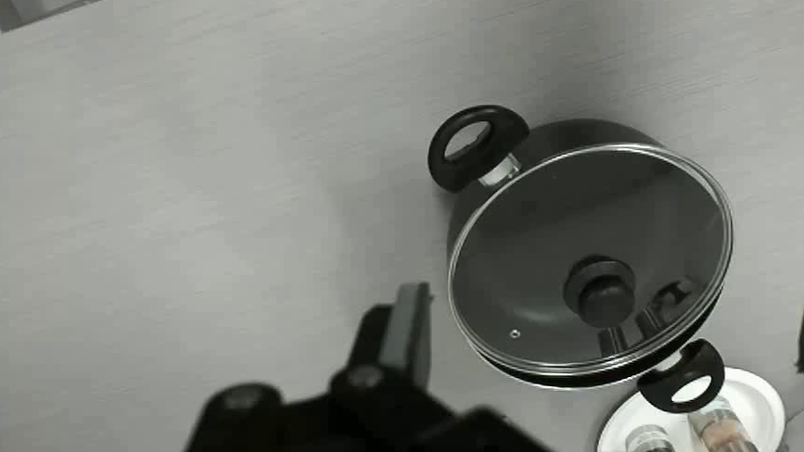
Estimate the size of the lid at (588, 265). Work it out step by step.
Actual span ≈ 23.5 cm
Endpoints: (449, 265), (728, 265)
Span in the image = 728 − 449 = 279 px
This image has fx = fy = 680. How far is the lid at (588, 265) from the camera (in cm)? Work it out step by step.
Depth = focal length × actual span ÷ span in the image = 680 × 23.5 ÷ 279 = 57.3 cm
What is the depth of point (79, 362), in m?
0.705
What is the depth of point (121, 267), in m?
0.656
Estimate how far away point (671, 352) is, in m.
0.630
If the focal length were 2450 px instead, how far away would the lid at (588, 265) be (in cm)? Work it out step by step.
Depth = focal length × actual span ÷ span in the image = 2450 × 23.5 ÷ 279 = 206.4 cm
